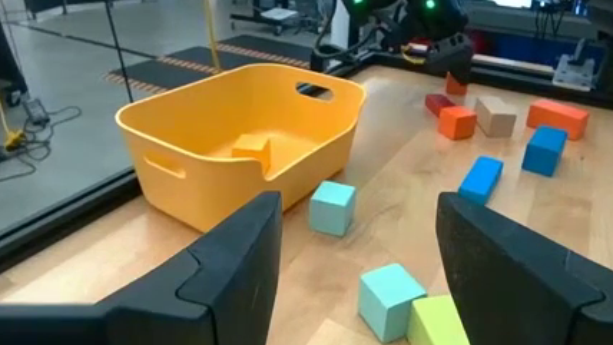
The TCP reaches the light-blue cube at (x=390, y=289) after a tool-frame translation of 3 cm to the right, 12 cm down and 13 cm forward.
The side offset from the fingertips to the small orange cube at (x=252, y=143) works out to 8 cm to the left.
The arm's lateral step to align the jaws with the yellow tray at (x=184, y=126) is 14 cm to the left.
The small orange cube at (x=252, y=143) sits 49 cm from the camera.
